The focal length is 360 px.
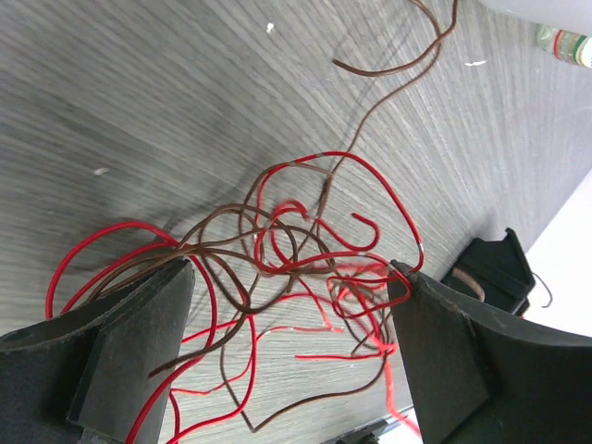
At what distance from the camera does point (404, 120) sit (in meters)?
0.203

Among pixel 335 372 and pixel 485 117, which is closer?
pixel 485 117

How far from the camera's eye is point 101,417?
79 millimetres

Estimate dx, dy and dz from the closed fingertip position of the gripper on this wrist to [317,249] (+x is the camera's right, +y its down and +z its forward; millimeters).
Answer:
(15, -4, 61)

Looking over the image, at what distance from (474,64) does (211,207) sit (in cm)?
18.7

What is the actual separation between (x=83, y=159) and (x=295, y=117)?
0.263 ft

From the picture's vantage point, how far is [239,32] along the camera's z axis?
0.381 feet

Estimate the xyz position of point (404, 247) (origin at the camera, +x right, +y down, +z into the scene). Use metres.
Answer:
(0.088, 0.019, 0.297)

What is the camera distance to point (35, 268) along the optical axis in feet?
0.368

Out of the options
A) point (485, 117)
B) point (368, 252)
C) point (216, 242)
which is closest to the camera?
point (216, 242)

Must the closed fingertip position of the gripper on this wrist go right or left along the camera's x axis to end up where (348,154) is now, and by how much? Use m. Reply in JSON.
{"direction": "right", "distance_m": 0.029}

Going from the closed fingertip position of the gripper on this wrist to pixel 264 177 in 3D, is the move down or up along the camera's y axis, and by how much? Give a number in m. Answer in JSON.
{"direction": "up", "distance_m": 0.038}

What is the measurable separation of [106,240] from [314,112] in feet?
0.313

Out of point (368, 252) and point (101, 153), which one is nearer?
point (101, 153)

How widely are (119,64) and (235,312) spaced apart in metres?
0.131

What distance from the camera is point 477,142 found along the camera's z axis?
0.287 m

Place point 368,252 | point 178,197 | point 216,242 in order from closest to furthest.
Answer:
point 178,197, point 216,242, point 368,252

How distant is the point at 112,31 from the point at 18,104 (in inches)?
1.17

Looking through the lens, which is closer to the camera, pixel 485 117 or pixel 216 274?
pixel 216 274

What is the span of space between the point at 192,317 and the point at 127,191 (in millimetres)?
77

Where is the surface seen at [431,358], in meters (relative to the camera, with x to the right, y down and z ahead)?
(0.038, 0.038, 0.102)

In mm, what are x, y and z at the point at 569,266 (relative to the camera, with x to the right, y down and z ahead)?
(563, 88, 741)

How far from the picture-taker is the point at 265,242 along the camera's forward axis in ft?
0.583

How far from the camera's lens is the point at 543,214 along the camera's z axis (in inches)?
25.22

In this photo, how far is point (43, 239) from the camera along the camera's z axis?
109 mm

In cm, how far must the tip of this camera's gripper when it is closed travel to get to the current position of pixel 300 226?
4.4

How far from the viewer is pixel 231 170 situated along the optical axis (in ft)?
0.468
